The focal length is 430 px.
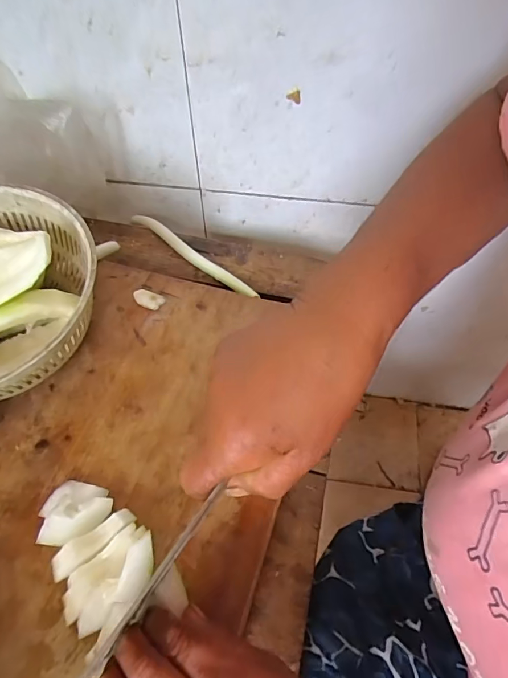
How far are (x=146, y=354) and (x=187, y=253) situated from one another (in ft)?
0.459

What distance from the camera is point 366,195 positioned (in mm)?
496

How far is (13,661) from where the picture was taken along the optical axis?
0.273 metres

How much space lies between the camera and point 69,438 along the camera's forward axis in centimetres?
35.8

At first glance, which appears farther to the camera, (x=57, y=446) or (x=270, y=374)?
(x=57, y=446)

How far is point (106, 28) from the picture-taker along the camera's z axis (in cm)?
38.9

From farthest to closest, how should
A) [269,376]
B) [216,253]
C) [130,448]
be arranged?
[216,253] → [130,448] → [269,376]

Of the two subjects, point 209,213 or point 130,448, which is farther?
point 209,213

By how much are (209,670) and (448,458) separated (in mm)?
179

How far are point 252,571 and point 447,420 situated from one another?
0.634 meters

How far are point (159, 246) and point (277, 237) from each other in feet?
0.512

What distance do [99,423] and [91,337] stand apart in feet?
0.297

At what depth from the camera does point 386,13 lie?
14.02 inches

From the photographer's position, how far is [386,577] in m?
0.324

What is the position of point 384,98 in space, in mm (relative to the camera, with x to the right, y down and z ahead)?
(124, -228, 417)

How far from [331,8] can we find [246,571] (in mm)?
442

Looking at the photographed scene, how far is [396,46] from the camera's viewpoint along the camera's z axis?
37.7 cm

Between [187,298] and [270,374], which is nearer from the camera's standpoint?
[270,374]

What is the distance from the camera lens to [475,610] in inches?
8.73

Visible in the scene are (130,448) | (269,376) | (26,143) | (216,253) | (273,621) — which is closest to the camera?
(269,376)

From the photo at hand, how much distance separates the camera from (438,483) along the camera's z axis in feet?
0.863

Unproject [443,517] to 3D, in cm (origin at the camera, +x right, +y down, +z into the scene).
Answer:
(11.0, 10.3, 24.9)

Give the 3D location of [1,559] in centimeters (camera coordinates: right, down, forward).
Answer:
(-18.1, 15.8, 30.6)
